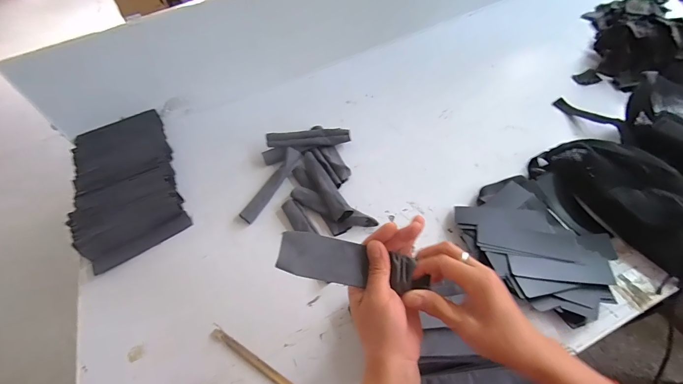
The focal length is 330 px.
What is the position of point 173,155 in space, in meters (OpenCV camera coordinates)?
(-0.405, -0.088, 0.808)

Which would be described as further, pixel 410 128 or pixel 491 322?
pixel 410 128

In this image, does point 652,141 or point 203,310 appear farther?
point 652,141

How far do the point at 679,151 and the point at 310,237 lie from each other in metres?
0.793

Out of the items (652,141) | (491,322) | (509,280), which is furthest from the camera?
(652,141)

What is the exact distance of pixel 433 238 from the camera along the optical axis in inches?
24.17

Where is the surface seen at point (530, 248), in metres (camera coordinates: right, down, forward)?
(0.318, 0.095, 0.565)

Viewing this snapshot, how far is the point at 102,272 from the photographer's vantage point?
628 mm

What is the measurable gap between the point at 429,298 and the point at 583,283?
1.127 feet

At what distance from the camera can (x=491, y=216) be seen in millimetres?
616

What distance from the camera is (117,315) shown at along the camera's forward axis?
22.74 inches

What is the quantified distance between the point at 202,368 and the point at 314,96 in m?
0.674

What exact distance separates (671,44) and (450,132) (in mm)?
534

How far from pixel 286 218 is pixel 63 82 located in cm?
59.8

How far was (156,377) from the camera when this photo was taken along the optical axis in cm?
51.5

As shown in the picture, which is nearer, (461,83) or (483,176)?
(483,176)

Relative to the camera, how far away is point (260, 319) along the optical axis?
1.816 feet

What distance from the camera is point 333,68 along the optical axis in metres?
0.924

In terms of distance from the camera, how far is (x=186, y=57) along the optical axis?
33.81 inches

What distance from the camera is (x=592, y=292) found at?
0.503m

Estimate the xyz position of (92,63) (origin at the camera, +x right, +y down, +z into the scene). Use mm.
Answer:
(-568, -294, 764)

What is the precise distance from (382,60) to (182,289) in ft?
2.324

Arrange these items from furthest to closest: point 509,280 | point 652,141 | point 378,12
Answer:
point 378,12, point 652,141, point 509,280
